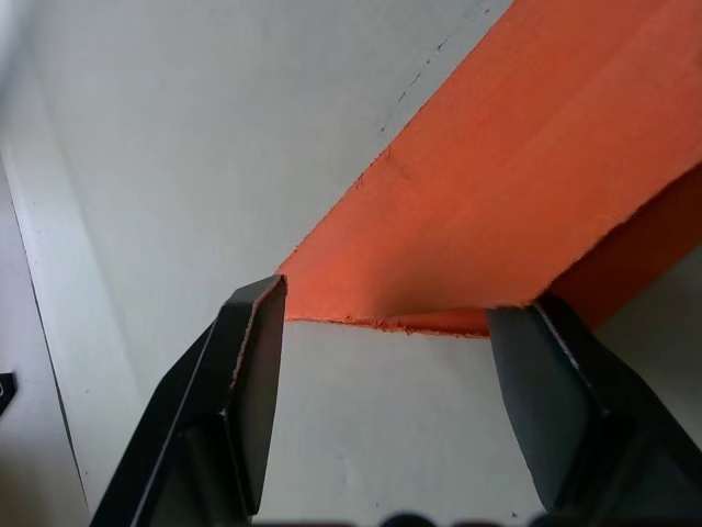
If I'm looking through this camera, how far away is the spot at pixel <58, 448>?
I'd estimate 20.1 centimetres.
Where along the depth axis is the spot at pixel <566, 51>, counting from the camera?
Looks like 8.7 centimetres.
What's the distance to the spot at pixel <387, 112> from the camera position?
Close to 12.9 centimetres.
